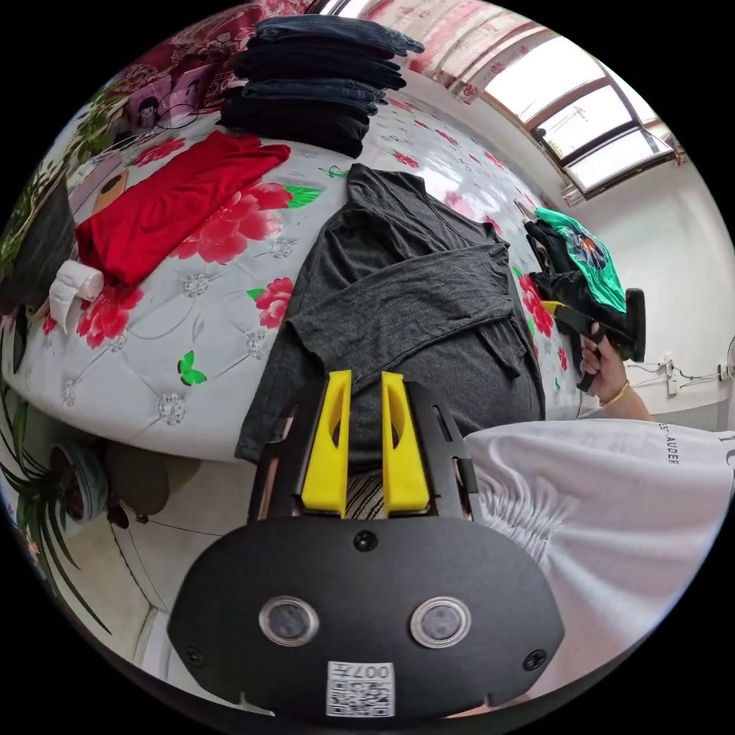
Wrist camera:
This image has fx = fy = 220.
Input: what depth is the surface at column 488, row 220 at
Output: About 506 mm.
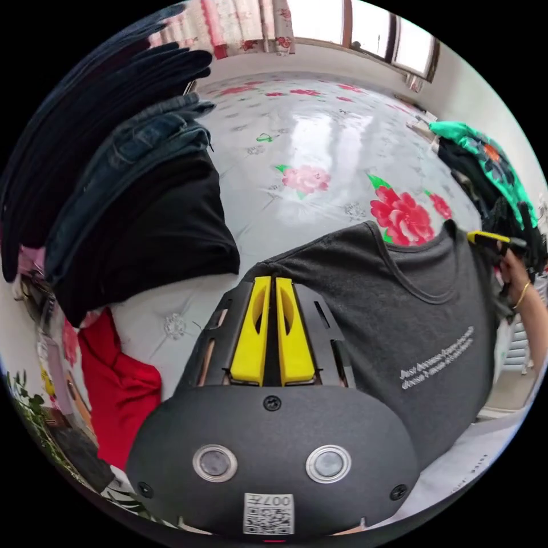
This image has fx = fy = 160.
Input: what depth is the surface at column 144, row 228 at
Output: About 145 mm.
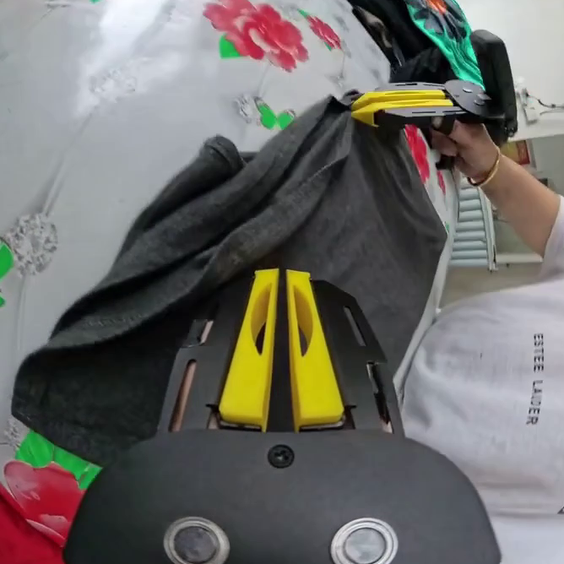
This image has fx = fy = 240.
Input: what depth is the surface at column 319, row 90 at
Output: About 234 mm.
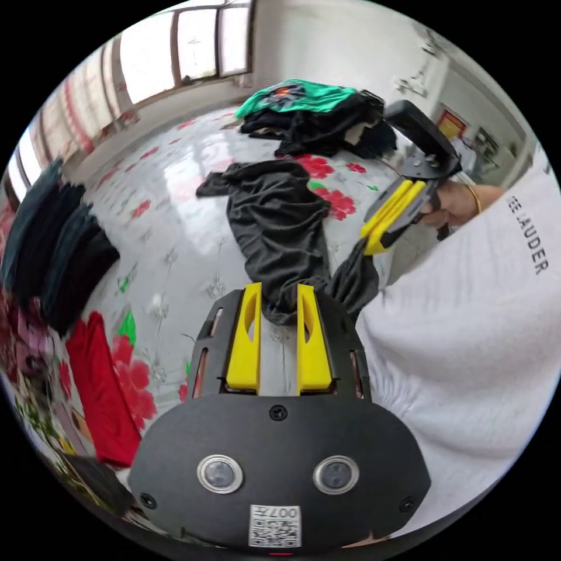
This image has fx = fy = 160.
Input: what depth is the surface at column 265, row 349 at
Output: About 242 mm.
